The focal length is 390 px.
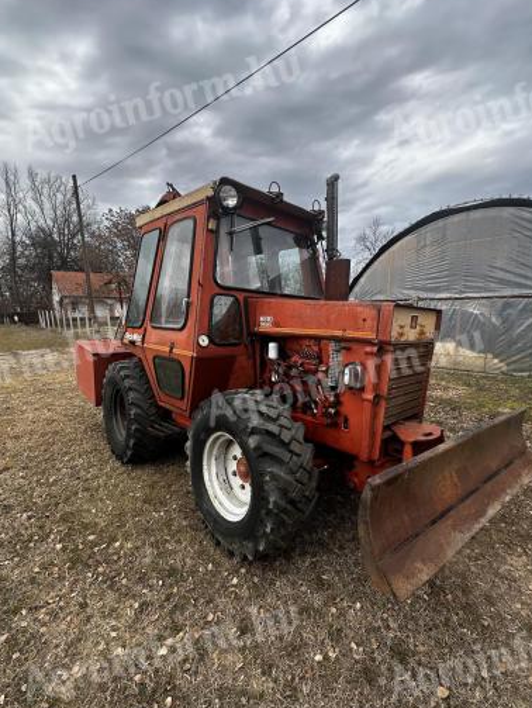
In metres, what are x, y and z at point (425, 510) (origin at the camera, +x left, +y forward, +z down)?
(-0.95, 2.20, 0.93)

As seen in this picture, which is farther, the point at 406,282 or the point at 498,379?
the point at 406,282

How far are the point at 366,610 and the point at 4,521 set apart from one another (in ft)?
9.97

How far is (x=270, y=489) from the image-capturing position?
2322 mm

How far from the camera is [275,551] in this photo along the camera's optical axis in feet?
8.01

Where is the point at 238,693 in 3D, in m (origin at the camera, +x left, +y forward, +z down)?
(0.13, 1.79, 1.65)

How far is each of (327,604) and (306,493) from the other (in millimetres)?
684

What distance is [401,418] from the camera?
2.85 meters

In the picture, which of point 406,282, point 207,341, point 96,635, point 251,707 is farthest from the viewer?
point 406,282

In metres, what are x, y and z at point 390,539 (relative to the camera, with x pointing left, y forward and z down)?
(-0.66, 1.98, 0.99)

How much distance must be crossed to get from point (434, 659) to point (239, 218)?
10.7 ft

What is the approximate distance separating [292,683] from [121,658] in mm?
912

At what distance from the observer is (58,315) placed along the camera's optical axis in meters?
33.2

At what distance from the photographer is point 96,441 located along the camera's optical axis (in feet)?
16.5

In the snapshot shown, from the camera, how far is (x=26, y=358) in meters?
13.7

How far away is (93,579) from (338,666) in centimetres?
170

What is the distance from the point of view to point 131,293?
437 cm

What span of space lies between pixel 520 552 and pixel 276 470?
2.00 m

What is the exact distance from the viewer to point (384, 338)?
242 centimetres

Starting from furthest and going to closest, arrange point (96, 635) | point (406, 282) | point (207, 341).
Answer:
point (406, 282) → point (207, 341) → point (96, 635)

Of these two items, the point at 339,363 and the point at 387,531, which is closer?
the point at 387,531

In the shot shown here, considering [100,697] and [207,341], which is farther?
[207,341]

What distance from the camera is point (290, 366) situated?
305cm
